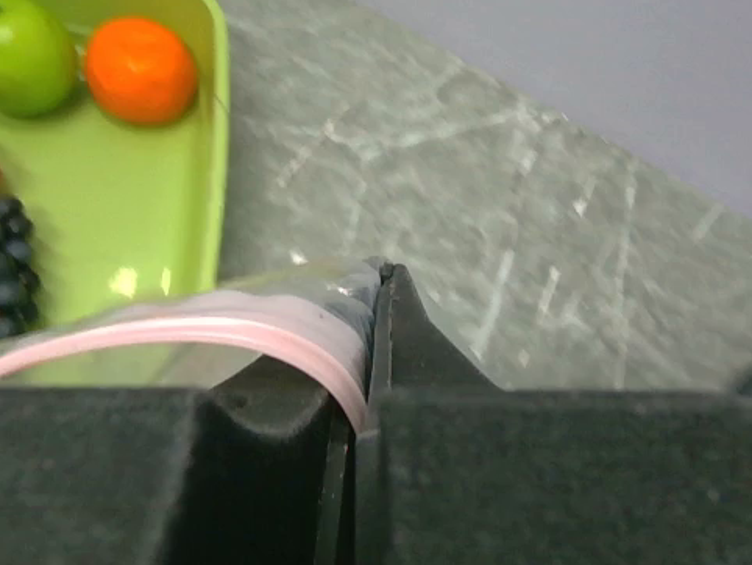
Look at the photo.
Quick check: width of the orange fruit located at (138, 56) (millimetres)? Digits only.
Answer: 76
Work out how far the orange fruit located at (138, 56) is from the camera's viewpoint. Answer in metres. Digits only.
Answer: 0.485
